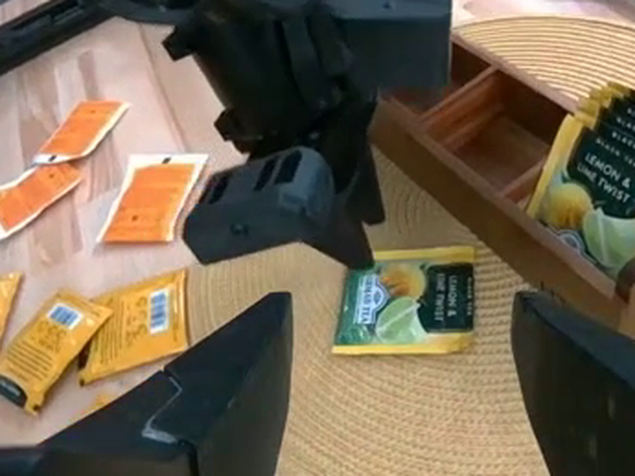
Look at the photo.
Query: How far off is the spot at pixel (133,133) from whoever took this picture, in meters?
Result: That's 0.52 meters.
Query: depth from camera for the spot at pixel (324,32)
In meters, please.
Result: Looks like 0.24 meters.
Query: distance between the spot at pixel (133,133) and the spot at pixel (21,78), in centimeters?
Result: The distance is about 22 centimeters.
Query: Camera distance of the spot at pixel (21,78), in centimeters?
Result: Maybe 65 centimeters.
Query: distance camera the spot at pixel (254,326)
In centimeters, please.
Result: Estimated at 9 centimeters.
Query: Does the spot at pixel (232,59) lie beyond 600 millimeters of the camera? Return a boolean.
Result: False
